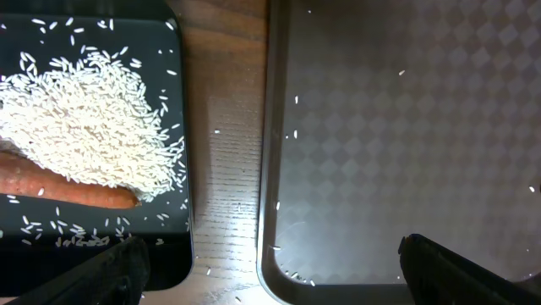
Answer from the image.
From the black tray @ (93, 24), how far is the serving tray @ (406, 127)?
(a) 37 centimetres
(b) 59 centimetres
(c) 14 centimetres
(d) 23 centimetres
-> d
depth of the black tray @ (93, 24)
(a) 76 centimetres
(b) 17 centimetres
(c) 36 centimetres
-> b
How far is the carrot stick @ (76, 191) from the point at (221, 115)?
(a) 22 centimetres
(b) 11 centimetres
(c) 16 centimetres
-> b
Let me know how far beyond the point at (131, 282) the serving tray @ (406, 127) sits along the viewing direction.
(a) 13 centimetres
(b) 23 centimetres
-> a
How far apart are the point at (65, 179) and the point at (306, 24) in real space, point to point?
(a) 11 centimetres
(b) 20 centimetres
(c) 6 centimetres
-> b
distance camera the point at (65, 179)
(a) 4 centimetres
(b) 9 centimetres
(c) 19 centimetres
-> c
